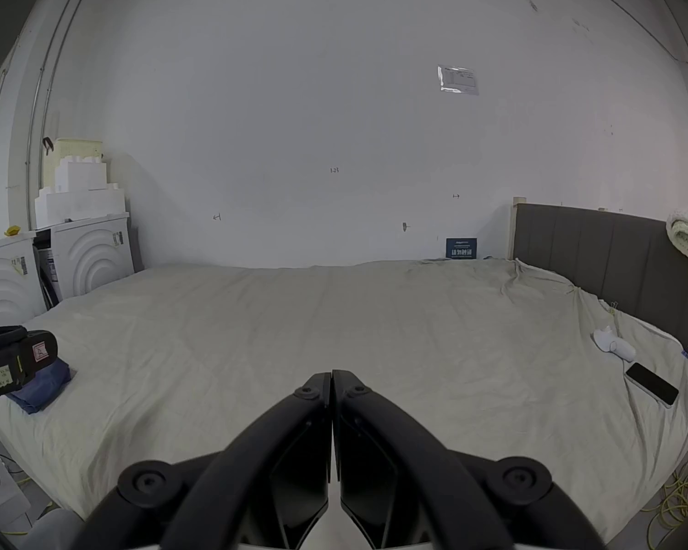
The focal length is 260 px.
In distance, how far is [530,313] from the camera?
606mm

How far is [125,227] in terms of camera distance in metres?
1.16

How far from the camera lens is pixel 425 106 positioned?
1.07 m

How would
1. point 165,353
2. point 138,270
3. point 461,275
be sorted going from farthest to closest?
point 138,270
point 461,275
point 165,353

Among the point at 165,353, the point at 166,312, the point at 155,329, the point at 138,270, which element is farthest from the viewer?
the point at 138,270

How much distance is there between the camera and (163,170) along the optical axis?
3.929 ft

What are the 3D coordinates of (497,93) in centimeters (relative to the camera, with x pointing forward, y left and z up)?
(101.8, -83.9, 96.3)

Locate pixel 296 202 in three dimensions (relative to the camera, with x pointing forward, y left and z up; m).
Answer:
(1.235, 0.234, 0.357)

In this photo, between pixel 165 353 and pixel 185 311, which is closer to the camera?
pixel 165 353

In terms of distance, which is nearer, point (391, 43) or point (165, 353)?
point (165, 353)

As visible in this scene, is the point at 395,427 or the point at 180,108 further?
the point at 180,108

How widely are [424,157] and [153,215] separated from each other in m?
1.57

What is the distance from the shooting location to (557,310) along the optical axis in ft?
1.93

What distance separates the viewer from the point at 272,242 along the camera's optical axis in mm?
1294

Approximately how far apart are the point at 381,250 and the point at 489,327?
0.77 meters

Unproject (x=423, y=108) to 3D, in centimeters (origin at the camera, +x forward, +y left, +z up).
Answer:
(107.9, -39.9, 81.4)

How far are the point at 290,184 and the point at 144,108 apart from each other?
115.7 centimetres

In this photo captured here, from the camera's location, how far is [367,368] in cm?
47.9

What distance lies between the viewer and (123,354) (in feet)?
1.48

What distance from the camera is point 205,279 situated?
1.02 meters

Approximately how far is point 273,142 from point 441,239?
0.97 metres

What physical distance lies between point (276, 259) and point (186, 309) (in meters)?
0.65

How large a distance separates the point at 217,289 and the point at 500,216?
4.569ft
